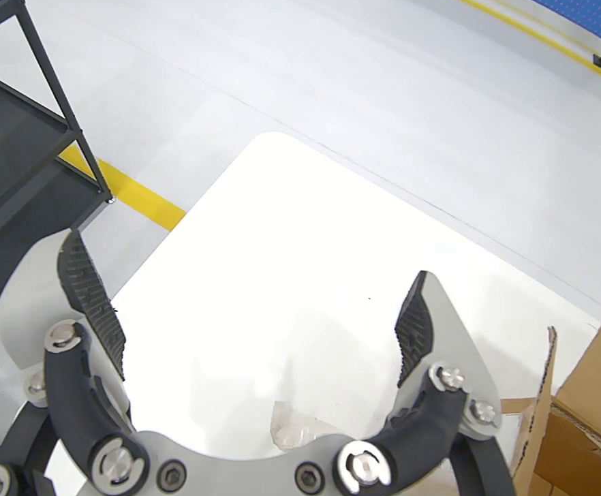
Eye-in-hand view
Between point (586, 212) and point (170, 147), which is further from where the shot was taken? Point (586, 212).
What's the depth of point (574, 104) in this frame? Say it as you would aloud. One hundred ninety-eight centimetres.
Estimate, in the real 3D scene, the distance from point (436, 170) to point (586, 212). Say it as you would aloud. Seventy-three centimetres.
Where along the depth axis is point (436, 170), counting from the camera? Say it as you would aloud. One hundred fifty centimetres.
Please give distance of point (570, 80) from point (475, 150). Say it as you would aloud. One hundred eight centimetres.
Between point (475, 150) and point (522, 90), which is further from where the shot was taken? Point (522, 90).
Can you tell how far point (570, 80) is from the camera? Say it as you would aloud. Two hundred nine centimetres.
